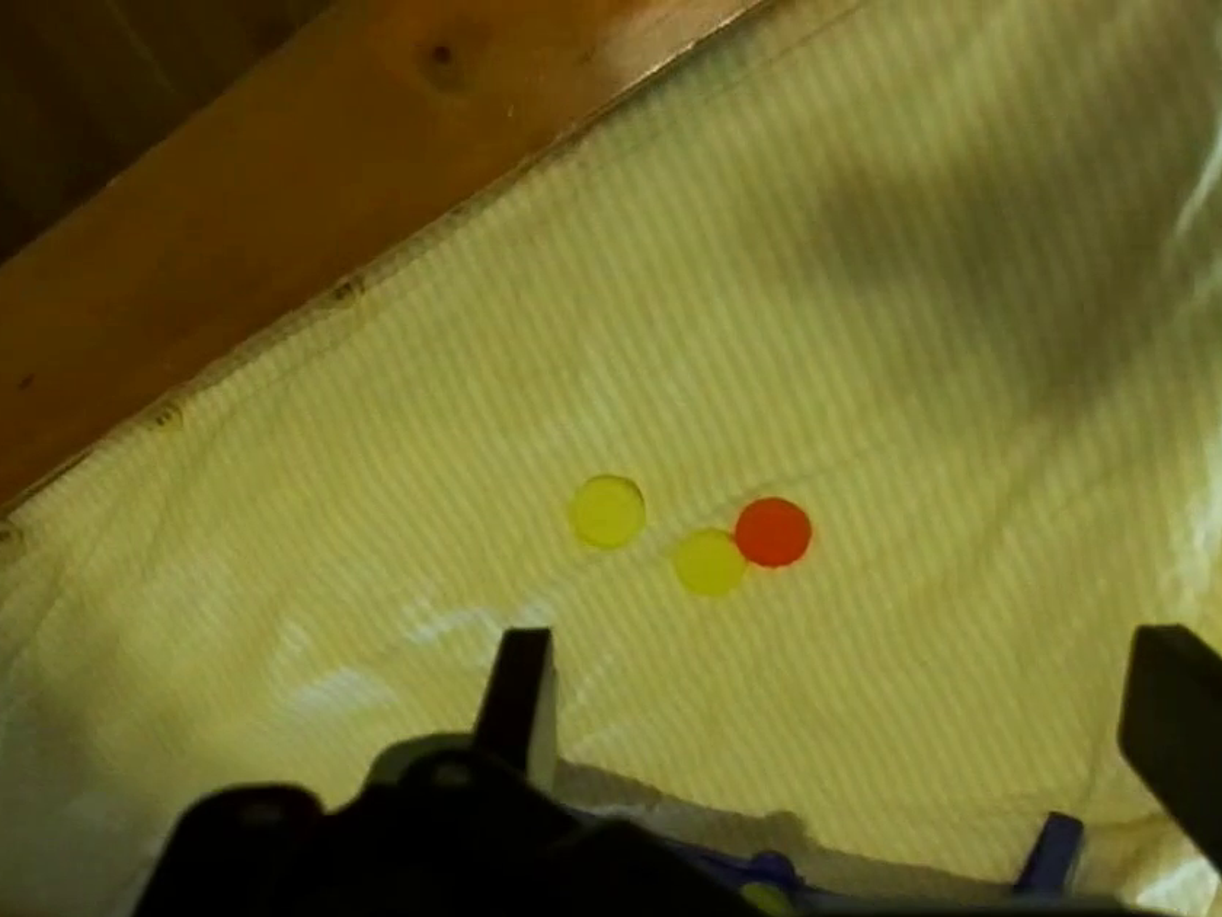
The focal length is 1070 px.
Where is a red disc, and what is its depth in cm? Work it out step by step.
Pixel: (773, 530)
Edge pixels: (733, 533), (811, 533)
Apparent size = 811 - 733 = 78 px
True size ≈ 3.3 cm
Depth = focal length · true size / apparent size = 1070 · 3.3 / 78 = 45.3 cm
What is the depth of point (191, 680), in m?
0.57
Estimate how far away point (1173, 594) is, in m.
0.40
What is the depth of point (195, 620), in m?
0.55
